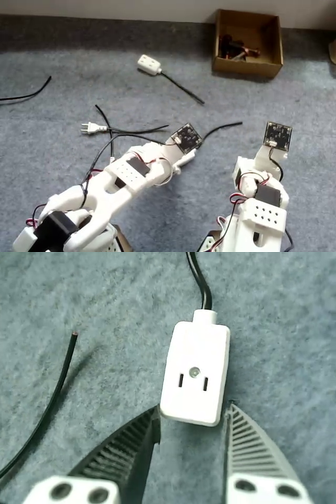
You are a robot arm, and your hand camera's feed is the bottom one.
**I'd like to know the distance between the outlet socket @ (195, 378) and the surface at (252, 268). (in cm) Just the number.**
7.1

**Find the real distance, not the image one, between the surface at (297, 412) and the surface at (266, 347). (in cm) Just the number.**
3.6

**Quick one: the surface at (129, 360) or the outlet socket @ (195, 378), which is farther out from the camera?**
surface at (129, 360)

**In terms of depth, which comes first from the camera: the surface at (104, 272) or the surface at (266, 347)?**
surface at (266, 347)

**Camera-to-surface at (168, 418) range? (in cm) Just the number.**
11.4

